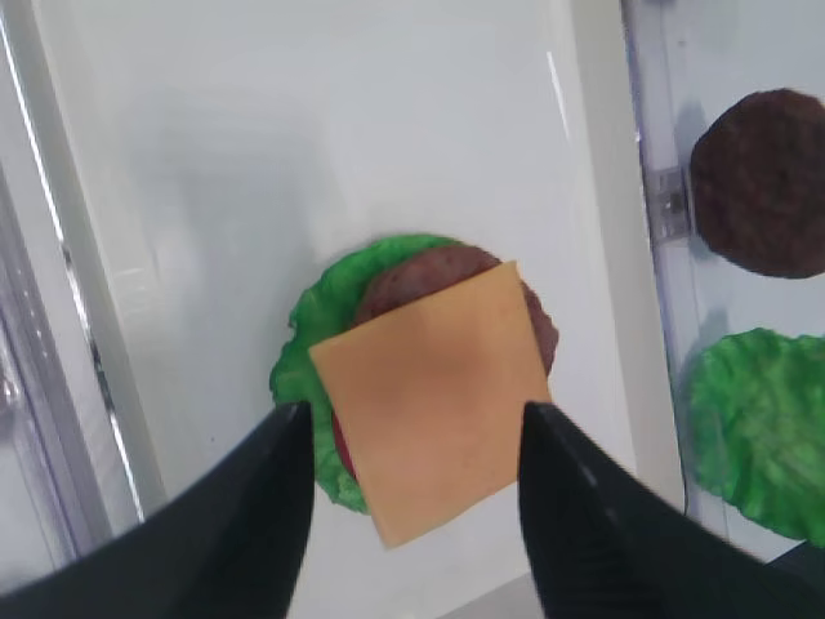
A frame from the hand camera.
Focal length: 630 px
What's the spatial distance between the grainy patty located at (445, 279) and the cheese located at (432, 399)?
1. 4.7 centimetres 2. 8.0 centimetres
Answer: 1
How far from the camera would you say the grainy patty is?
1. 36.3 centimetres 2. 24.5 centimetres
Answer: 2
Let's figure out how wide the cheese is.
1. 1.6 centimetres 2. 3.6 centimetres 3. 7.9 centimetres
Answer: 3
